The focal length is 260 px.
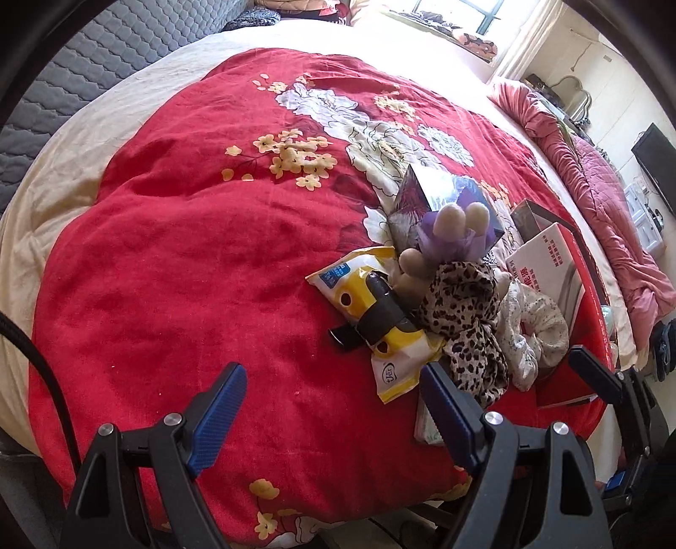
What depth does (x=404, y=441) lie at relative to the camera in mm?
153

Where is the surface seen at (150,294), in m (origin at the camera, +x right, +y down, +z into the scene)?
(-0.122, -0.001, 0.139)

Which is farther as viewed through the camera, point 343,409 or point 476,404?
point 343,409

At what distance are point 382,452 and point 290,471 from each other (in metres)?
0.062

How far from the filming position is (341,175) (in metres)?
0.243

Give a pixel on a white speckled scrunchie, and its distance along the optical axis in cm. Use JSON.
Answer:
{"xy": [536, 330], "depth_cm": 19.1}

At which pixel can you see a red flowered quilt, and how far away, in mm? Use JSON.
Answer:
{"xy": [189, 262], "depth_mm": 158}

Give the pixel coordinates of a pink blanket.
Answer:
(608, 211)

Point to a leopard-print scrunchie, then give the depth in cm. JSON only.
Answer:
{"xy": [464, 313], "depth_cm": 15.0}

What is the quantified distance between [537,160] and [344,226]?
0.818 meters

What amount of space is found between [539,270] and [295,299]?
0.242 metres

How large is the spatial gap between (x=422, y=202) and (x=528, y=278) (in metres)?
0.155

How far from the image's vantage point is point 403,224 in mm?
216

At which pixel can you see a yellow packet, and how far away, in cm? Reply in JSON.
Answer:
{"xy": [372, 313], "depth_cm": 15.9}

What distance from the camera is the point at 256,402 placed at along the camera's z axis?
0.466 ft

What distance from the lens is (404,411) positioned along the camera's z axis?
16.2 centimetres

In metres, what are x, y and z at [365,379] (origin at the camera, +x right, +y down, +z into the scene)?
(0.020, 0.056, 0.168)

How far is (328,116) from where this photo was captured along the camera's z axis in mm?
301

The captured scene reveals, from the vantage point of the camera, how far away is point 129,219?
0.148 m

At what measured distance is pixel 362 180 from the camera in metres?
0.250

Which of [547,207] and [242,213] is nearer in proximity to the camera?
[242,213]
